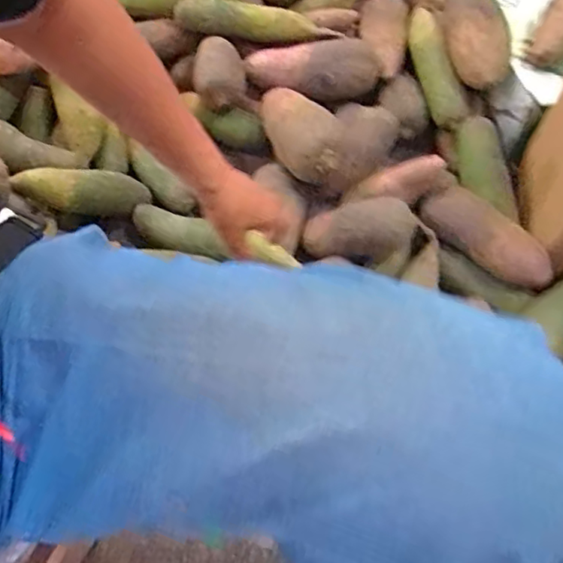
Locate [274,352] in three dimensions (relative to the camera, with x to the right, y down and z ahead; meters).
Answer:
(-0.003, 0.027, 0.234)

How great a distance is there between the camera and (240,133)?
0.857 meters

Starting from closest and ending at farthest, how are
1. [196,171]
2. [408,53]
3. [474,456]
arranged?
[474,456]
[196,171]
[408,53]

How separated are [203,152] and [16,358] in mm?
226

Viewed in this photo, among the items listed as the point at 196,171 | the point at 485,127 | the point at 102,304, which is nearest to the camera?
the point at 102,304

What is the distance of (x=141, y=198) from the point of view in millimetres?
779

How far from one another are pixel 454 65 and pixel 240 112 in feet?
0.995

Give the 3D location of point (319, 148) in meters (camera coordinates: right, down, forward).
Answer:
(0.045, -0.162, 0.725)

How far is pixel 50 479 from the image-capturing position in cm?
32.6

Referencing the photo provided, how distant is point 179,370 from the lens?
260 millimetres

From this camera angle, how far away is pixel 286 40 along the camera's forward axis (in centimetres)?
87.0

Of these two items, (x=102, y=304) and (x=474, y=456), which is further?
(x=102, y=304)

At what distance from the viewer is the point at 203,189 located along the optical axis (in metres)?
0.496

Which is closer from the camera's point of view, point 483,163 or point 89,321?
point 89,321

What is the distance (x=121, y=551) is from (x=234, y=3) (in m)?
0.727

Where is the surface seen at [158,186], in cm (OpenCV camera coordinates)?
(-17.0, -13.1, 80.9)

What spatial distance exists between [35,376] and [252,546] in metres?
0.388

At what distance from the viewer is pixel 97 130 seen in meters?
0.785

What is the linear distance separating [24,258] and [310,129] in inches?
18.79

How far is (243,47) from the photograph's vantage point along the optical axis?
33.97 inches

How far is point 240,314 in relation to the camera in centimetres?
25.0

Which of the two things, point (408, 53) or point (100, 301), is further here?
point (408, 53)

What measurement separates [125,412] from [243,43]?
2.332ft
